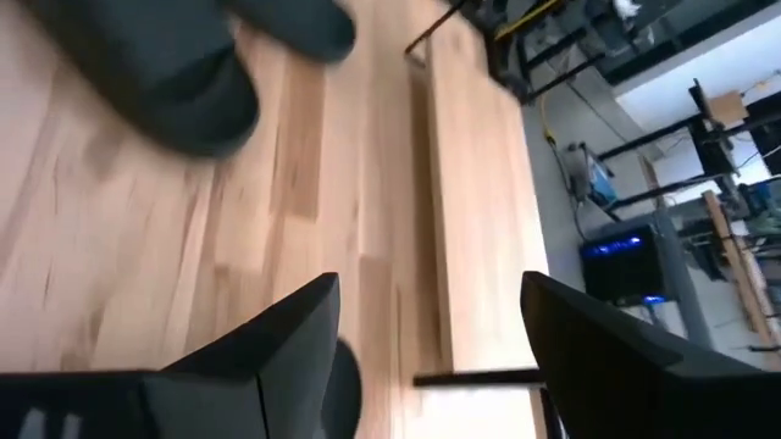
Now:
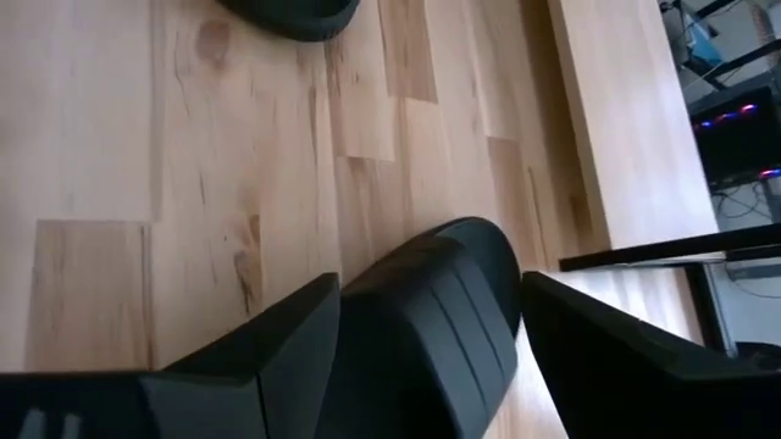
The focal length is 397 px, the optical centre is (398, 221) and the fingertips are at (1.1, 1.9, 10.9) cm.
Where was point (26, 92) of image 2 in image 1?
out of view
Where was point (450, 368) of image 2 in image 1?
out of view
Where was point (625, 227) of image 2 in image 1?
[471, 354]
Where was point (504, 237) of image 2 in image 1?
[355, 361]
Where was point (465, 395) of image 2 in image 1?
out of view
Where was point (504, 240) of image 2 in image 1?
[354, 365]
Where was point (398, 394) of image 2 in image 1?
out of view
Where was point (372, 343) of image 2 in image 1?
out of view
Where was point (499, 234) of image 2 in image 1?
[351, 359]
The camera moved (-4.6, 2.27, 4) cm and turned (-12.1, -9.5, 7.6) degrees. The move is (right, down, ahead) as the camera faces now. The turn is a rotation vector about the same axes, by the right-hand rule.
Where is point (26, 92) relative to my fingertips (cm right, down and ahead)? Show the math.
Match in image 1: out of view, so can't triangulate
Depth by eye ~ 16.6 cm
Right of the camera ~ -15.8 cm
Down from the camera ~ -5.5 cm
Offset = (right, down, depth) - fingertips = (-15.8, -5.5, 16.6) - (1.1, 1.9, 10.9) = (-16.9, -7.4, 5.7) cm
Between the fingers? no
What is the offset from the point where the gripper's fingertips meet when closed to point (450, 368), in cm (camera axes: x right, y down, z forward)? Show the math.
Match in image 1: out of view, so can't triangulate
Depth by eye ~ 16.8 cm
Right of the camera = (x - centre x) * depth / focal length = (450 - 398) * 16.8 / 397 = 2.2 cm
Down from the camera = (y - centre y) * depth / focal length = (368 - 221) * 16.8 / 397 = 6.2 cm
Offset = (right, down, depth) - fingertips = (2.2, 6.2, 16.8) - (1.1, 1.9, 10.9) = (1.1, 4.3, 5.9) cm
Between the fingers? no
